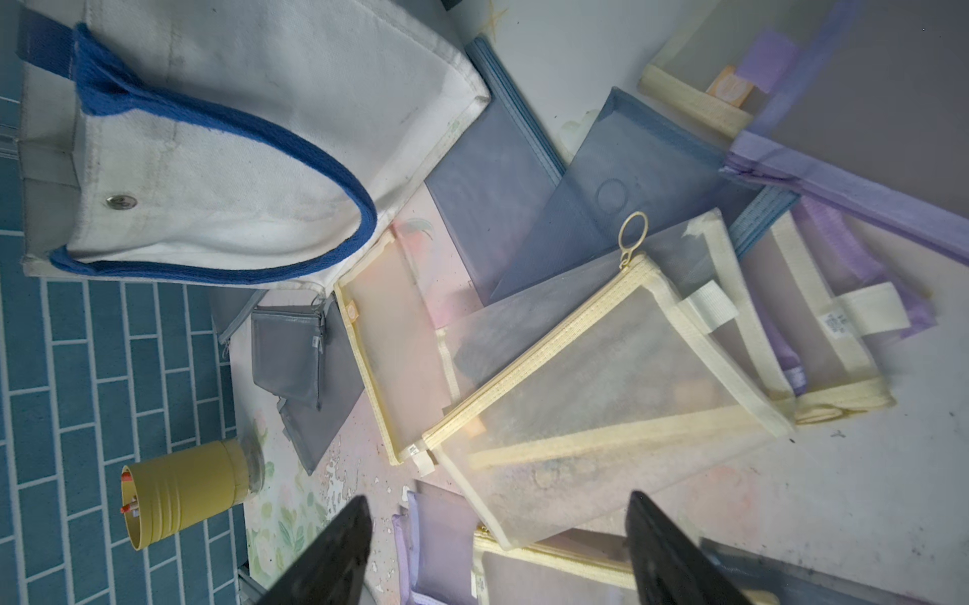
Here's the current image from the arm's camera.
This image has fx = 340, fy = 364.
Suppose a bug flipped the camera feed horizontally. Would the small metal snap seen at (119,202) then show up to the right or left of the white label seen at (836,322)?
right
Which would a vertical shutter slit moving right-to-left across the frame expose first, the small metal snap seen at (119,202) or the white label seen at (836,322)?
the white label
